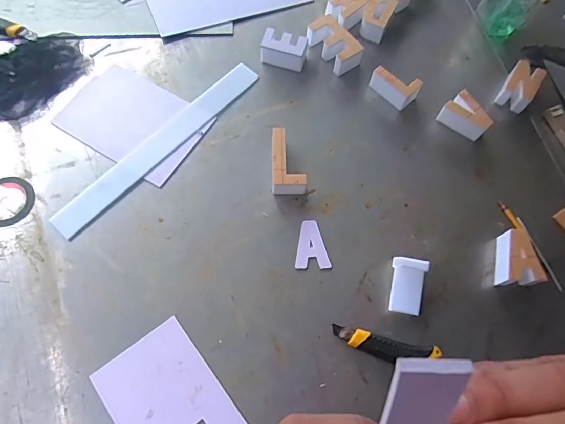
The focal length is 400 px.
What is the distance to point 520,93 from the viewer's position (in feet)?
2.547

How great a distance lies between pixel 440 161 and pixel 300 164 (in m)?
0.265

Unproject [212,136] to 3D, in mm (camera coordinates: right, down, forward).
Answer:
(-129, -139, 736)

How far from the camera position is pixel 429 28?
0.874m

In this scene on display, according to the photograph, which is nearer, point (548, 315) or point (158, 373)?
point (158, 373)

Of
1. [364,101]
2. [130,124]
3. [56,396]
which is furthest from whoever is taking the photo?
[364,101]

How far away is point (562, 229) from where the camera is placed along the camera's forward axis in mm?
697

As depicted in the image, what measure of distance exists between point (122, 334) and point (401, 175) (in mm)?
538

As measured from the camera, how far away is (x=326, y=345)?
60.0 centimetres

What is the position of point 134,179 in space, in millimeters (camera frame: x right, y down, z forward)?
(-257, -56, 691)

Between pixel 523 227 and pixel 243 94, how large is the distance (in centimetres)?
56.3

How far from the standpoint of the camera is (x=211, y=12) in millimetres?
851

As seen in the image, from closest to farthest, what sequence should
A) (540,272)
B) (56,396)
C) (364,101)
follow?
(56,396)
(540,272)
(364,101)

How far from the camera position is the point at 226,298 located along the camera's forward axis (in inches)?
24.40

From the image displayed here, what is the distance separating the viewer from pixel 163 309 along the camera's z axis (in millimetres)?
610

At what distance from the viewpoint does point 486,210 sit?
706 millimetres

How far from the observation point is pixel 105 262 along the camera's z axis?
63.3 centimetres

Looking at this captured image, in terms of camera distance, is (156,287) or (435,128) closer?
(156,287)

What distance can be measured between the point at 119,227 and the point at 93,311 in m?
0.138

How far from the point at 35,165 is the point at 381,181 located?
0.614 meters

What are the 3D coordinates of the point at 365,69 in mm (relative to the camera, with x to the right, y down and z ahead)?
(171, -294, 823)

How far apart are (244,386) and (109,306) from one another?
23.6 centimetres

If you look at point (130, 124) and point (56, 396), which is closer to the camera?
point (56, 396)
